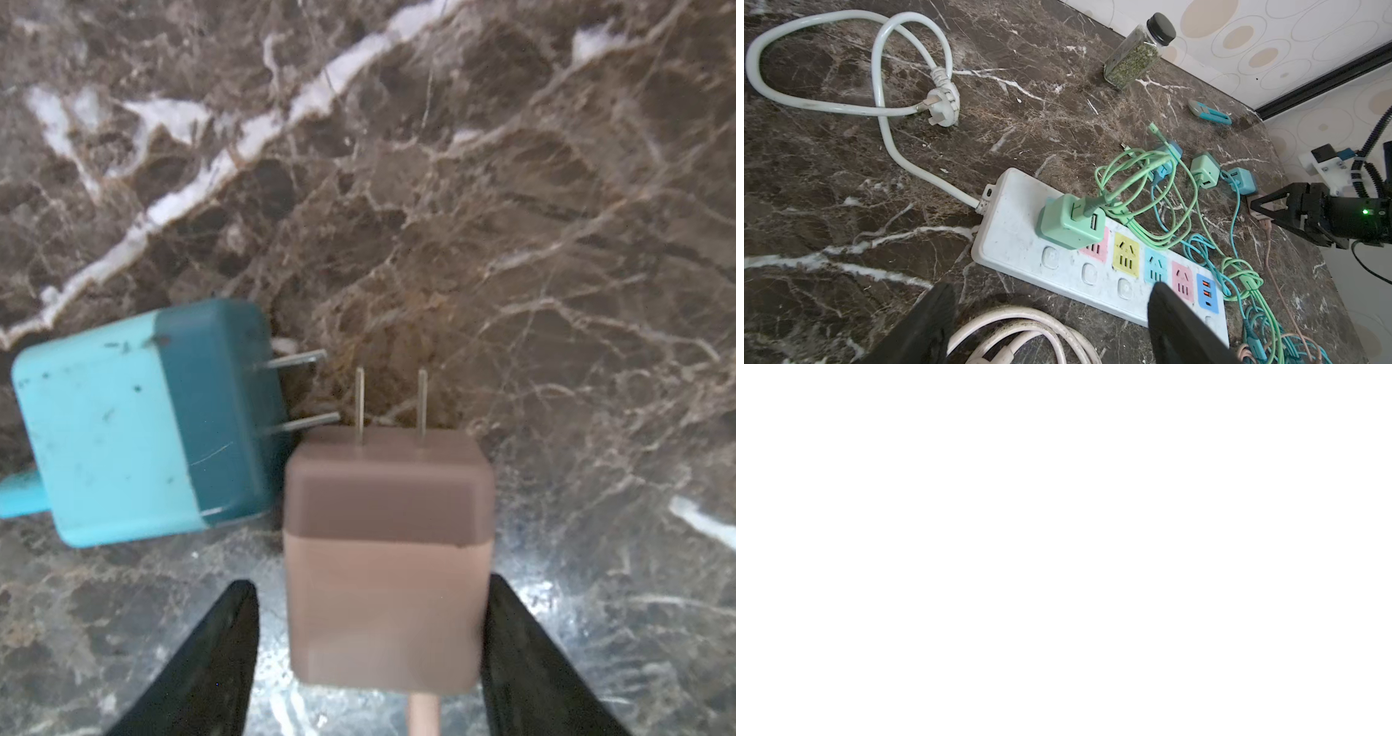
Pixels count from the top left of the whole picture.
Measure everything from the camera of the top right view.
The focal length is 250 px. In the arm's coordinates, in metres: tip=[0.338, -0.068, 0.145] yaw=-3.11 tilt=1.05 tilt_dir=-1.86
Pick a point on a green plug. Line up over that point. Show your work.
Green plug: at (1069, 220)
Going straight down, the gripper lands at: (963, 303)
Offset right in the picture ≈ 0.053 m
Offset up in the picture ≈ 0.048 m
Picture right, in the arm's axes = (cos(yaw), sin(yaw)) = (cos(-3.11), sin(-3.11)) = (-1.000, -0.032)
Picture up, in the arm's axes = (-sin(yaw), cos(yaw)) = (0.032, -1.000)
Move = offset right × picture right + offset up × picture up = 0.053 × (-1.000, -0.032) + 0.048 × (0.032, -1.000) = (-0.051, -0.050) m
Goal = tip + move = (0.338, -0.068) + (-0.051, -0.050) = (0.287, -0.118) m
Length of the move = √((-0.051)² + (-0.050)²) = 0.071 m
Lined up before the move (within 0.02 m)? 0.071 ≥ 0.02, so no
